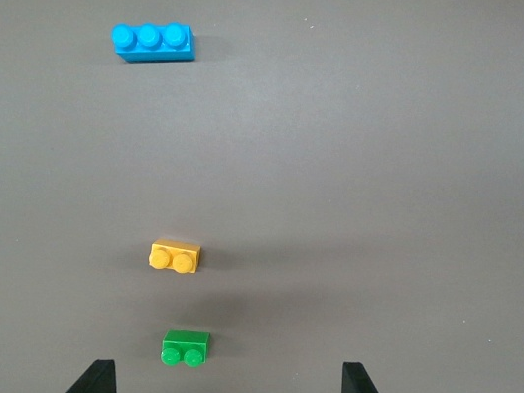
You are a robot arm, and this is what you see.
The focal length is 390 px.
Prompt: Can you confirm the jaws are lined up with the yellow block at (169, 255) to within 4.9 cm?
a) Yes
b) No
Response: b

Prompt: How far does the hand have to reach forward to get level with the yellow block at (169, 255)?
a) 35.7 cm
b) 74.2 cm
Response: a

